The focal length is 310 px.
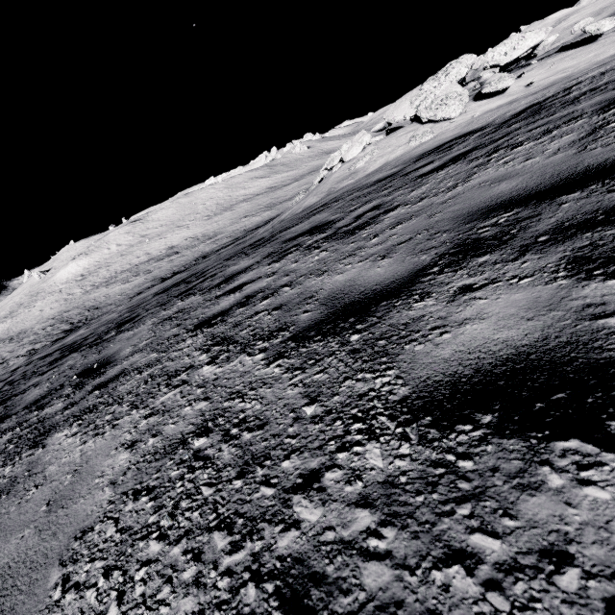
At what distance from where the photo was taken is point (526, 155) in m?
3.18

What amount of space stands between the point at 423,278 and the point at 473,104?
10611mm

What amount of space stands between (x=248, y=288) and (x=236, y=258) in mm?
4018

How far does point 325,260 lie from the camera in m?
3.48

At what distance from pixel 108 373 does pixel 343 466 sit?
3913mm

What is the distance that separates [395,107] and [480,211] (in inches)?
429

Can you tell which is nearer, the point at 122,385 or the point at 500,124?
the point at 122,385

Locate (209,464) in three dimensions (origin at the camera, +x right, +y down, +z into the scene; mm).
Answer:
(-428, 689, 1349)

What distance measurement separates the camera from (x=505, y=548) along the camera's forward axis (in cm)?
63

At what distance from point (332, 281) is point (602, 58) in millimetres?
9961

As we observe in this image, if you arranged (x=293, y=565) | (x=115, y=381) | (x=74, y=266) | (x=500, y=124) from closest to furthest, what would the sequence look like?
1. (x=293, y=565)
2. (x=115, y=381)
3. (x=500, y=124)
4. (x=74, y=266)

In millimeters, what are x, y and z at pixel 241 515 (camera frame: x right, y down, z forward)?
(-222, 700, 1035)

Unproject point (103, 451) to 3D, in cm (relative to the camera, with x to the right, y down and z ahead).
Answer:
(-132, 93, 199)

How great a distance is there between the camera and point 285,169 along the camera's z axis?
74.9 metres

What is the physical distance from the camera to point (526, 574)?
58 centimetres

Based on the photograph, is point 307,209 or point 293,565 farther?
point 307,209

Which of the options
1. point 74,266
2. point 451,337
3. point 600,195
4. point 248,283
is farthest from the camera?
point 74,266

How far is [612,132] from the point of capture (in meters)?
2.55

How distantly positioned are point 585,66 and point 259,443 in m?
11.1

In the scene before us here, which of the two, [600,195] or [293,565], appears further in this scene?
[600,195]

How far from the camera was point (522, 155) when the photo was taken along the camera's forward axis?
3246 millimetres

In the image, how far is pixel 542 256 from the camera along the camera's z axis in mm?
1496

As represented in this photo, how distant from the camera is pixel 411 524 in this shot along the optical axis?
76 centimetres
